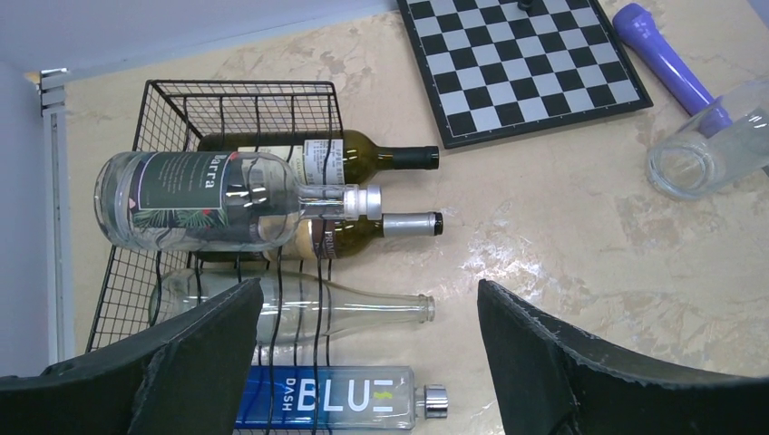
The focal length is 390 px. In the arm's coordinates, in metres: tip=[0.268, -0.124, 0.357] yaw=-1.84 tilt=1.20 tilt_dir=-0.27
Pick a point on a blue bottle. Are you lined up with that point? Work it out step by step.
Blue bottle: pixel (335, 399)
Spot straight below the gripper: (379, 340)
Error right in the picture ≈ -0.041 m
Error up in the picture ≈ -0.059 m
Picture right, in the arm's axes = (cos(yaw), sin(yaw)) = (cos(-1.84), sin(-1.84)) = (-0.266, -0.964)
Picture up, in the arm's axes = (-sin(yaw), cos(yaw)) = (0.964, -0.266)
Move = error right * picture right + error up * picture up = -0.041 * (-0.266, -0.964) + (-0.059) * (0.964, -0.266) = (-0.046, 0.055) m
Goal = tip + move = (0.268, -0.124) + (-0.046, 0.055) = (0.222, -0.069) m
Length of the move = sqrt((-0.046)^2 + 0.055^2) = 0.072 m
Lined up (within 0.02 m)? 0.072 >= 0.02, so no
